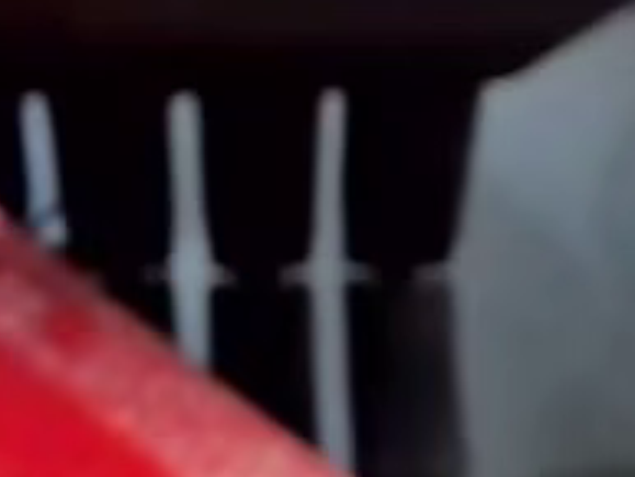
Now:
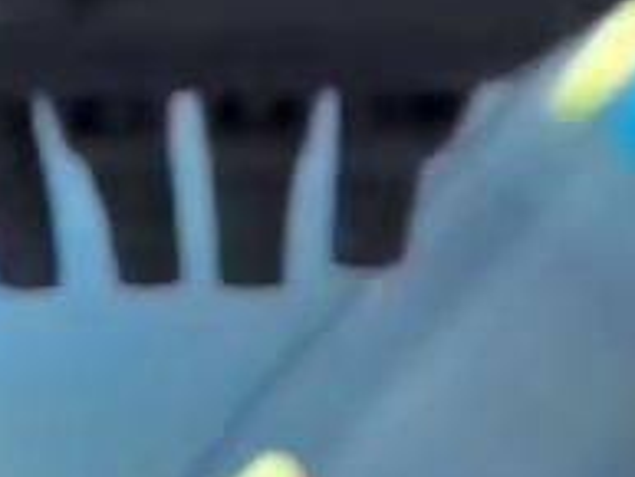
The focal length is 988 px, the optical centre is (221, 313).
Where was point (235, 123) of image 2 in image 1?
on the gripper
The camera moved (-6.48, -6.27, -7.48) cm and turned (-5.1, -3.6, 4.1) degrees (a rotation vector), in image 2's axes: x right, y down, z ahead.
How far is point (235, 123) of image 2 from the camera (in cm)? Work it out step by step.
In image 1: it moves with the camera, so can't triangulate
Estimated depth ≈ 10.4 cm
